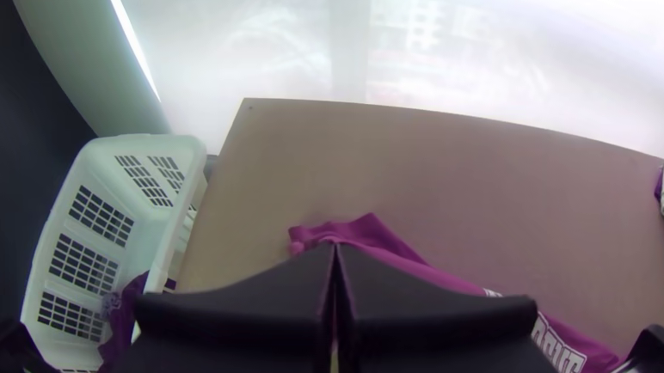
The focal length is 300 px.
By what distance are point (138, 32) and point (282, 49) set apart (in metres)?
0.395

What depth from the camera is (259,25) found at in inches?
20.77

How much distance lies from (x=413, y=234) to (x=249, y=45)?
506mm

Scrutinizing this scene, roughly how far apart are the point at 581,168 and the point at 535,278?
10.64 inches

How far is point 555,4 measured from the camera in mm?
353

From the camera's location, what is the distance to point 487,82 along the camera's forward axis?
0.557 metres

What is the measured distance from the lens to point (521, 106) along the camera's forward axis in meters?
0.581

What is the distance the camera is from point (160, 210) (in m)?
0.678

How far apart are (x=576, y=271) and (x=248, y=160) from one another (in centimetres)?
55.8

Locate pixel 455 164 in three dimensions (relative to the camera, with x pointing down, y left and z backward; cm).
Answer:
(-3.4, -19.5, -44.1)

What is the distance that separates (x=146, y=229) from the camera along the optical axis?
26.70 inches

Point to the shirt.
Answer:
[441,277]

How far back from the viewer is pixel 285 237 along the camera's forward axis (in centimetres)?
39.1

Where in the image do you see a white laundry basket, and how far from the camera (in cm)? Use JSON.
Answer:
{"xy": [182, 237], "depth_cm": 40.3}

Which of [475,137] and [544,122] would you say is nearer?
[475,137]

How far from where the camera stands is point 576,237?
14.09 inches

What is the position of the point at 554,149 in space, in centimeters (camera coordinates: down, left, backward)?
(-6.7, -42.7, -45.0)

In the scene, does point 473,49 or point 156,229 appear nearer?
point 473,49

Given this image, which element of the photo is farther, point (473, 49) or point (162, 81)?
point (162, 81)
